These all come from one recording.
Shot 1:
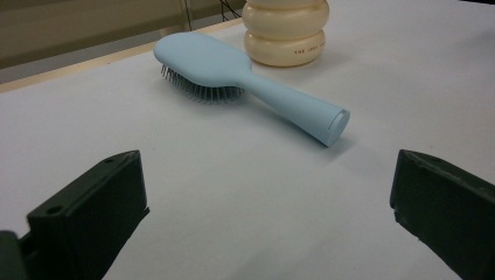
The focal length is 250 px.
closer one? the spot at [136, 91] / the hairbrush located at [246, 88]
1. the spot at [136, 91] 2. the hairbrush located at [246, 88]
2.
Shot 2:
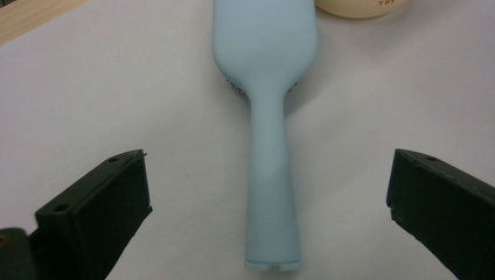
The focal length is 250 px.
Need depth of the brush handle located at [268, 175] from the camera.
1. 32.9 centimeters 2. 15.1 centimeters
2.
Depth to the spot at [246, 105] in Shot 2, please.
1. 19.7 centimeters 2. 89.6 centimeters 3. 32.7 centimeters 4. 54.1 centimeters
1.
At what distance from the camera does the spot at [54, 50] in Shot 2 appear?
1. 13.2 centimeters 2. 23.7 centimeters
2.
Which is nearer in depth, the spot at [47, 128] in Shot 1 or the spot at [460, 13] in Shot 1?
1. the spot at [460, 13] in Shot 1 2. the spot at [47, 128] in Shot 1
2.
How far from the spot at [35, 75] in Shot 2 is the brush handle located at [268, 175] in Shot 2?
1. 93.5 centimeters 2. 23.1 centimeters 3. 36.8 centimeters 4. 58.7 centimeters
2.
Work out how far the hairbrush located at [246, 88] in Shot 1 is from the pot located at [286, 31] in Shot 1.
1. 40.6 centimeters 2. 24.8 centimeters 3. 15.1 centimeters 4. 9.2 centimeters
4.
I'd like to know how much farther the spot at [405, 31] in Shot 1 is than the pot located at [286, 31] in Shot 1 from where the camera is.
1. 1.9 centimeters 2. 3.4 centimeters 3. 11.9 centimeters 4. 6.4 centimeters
3.
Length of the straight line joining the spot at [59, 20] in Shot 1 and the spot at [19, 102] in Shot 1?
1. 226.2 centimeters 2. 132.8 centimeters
2.
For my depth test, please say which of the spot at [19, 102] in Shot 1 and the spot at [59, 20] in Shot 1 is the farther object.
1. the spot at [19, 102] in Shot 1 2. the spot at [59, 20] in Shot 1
2.
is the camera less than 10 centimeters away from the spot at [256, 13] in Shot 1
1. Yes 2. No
2.
